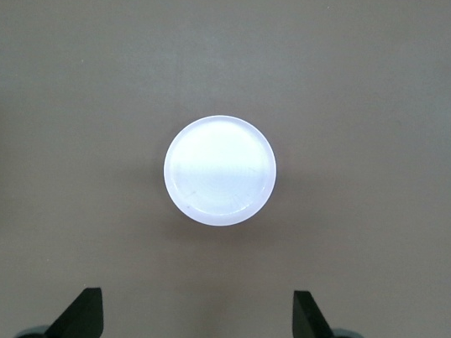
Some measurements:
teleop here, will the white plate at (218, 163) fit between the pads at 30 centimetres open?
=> yep
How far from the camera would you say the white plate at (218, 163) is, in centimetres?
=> 54.3 centimetres
